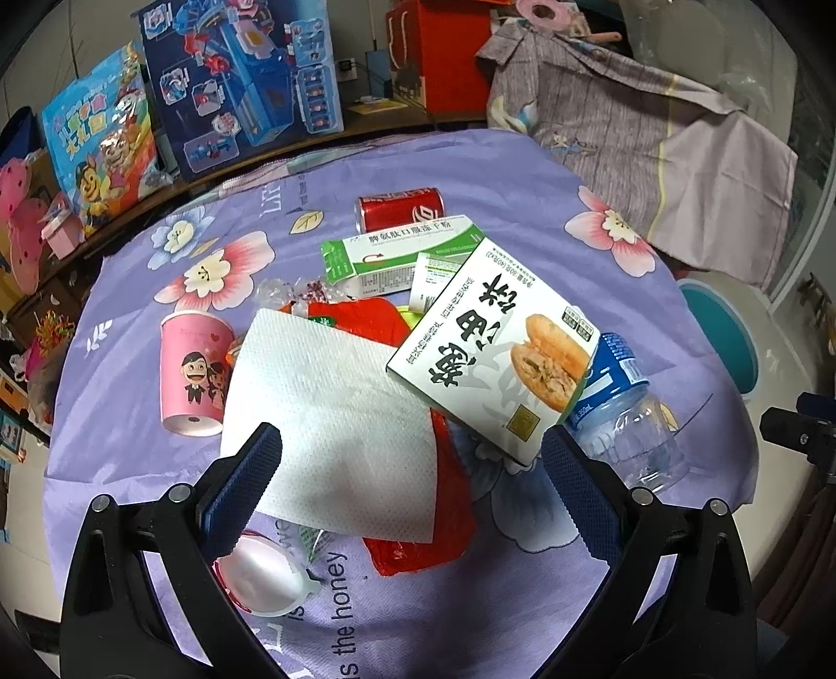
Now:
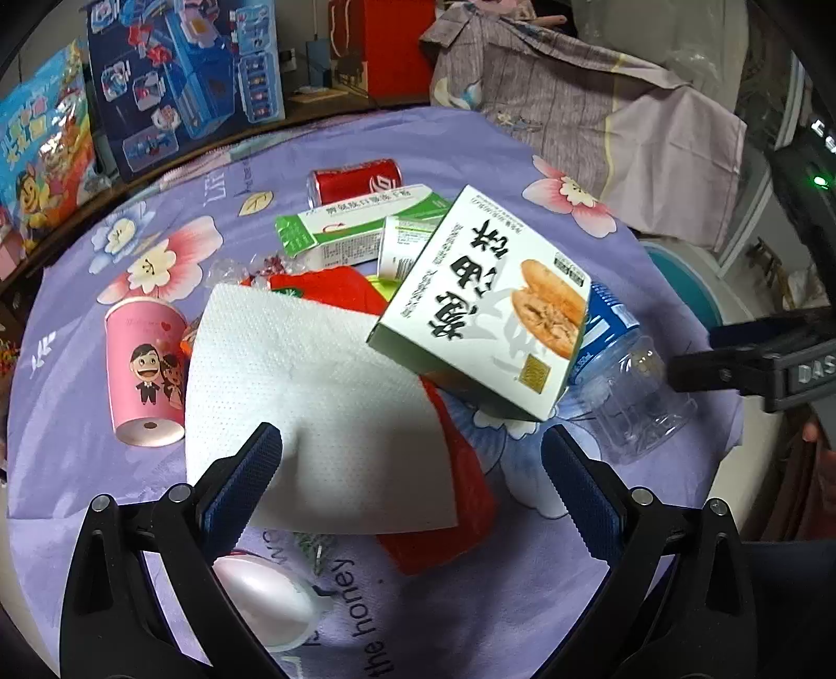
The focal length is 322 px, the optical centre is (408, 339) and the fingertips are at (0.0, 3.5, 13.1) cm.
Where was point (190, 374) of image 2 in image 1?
[231, 384]
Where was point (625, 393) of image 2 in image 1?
[627, 444]
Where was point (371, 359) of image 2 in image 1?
[388, 388]
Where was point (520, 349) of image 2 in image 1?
[511, 400]
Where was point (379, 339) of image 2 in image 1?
[392, 375]
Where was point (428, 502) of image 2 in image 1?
[411, 518]
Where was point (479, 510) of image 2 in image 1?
[457, 534]
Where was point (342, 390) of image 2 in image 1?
[355, 415]
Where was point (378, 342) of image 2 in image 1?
[393, 376]
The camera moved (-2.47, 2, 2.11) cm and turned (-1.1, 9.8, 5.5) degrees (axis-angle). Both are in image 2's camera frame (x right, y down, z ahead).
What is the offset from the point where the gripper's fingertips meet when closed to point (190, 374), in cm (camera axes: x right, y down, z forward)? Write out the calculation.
Match in image 1: (231, 384)
Lens distortion: too large to triangulate
Depth by eye ≈ 13.6 cm
Right of the camera ≈ -11.1 cm
Down from the camera ≈ 1.8 cm
Offset = (right, down, depth) - fingertips = (-11.1, 1.8, 13.6) - (0.0, 3.5, 13.1) = (-11.1, -1.7, 0.5) cm
Between the fingers? no
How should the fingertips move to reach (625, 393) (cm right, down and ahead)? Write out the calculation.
Match in image 1: (627, 444)
Lens distortion: too large to triangulate
Depth by eye ≈ 20.7 cm
Right of the camera ≈ 16.9 cm
Down from the camera ≈ 4.2 cm
Offset = (right, down, depth) - fingertips = (16.9, 4.2, 20.7) - (0.0, 3.5, 13.1) = (16.9, 0.7, 7.6) cm
Between the fingers? no
